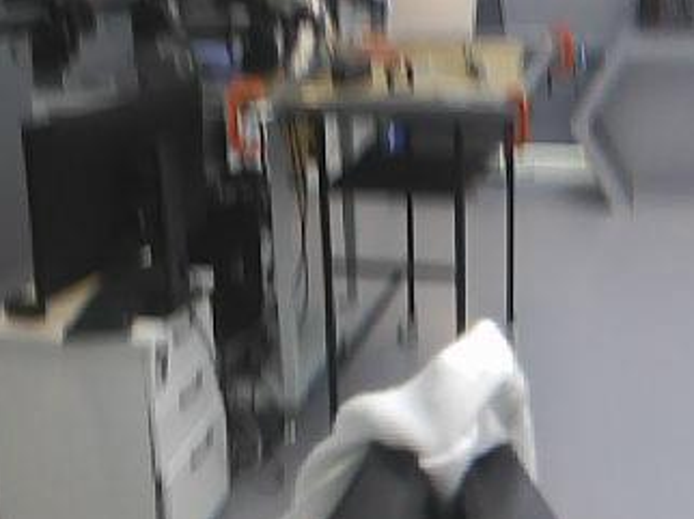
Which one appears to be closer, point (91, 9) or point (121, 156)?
point (121, 156)

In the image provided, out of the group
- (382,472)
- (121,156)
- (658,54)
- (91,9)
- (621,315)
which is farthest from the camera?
(658,54)

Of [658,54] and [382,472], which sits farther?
[658,54]

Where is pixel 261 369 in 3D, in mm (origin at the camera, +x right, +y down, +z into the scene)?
(-230, 299, 2941)

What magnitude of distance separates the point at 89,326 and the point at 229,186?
2.130 feet

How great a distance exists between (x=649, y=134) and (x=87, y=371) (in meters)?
3.396

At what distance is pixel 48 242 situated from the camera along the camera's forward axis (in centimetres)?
214.9

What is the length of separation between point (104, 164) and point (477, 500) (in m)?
2.174

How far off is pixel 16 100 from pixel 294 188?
1.297 meters

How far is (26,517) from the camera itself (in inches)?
97.85

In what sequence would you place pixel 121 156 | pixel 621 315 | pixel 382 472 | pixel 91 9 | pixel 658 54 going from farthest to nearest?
pixel 658 54, pixel 621 315, pixel 91 9, pixel 121 156, pixel 382 472

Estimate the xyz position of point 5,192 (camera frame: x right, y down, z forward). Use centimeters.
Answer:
(-113.8, -22.6, 367.6)

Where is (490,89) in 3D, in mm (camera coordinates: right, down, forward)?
(367, -437, 2697)

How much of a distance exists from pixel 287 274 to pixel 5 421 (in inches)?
32.64

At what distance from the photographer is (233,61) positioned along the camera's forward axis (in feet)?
9.337

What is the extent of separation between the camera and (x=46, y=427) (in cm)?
238.4

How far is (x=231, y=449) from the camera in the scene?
285.8cm

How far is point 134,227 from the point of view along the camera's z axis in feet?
7.761

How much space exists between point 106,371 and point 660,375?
1714 mm

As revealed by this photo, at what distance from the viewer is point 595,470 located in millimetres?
2710

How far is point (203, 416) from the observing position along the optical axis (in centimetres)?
257.1

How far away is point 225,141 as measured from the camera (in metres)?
2.743

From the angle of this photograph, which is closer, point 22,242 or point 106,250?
point 106,250
